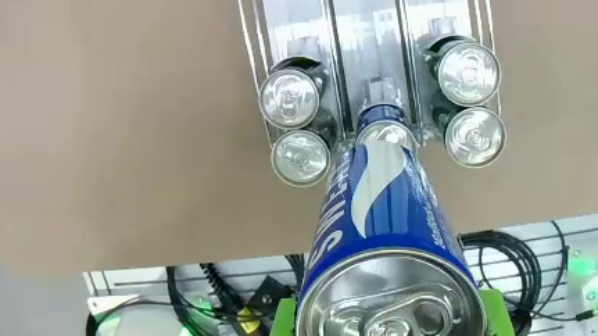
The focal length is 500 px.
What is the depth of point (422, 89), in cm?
52.8
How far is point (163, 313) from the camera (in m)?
0.776
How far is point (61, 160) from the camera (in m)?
0.571
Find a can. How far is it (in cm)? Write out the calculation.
Location: (472, 129)
Endpoints: (456, 160), (473, 107)
Size in pixels = √((473 - 456)² + (160 - 107)²) = 56 px
Actual size ≈ 4.6 cm
Distance from the camera = focal length × actual size / size in pixels = 500 × 4.6 / 56 = 41.1 cm
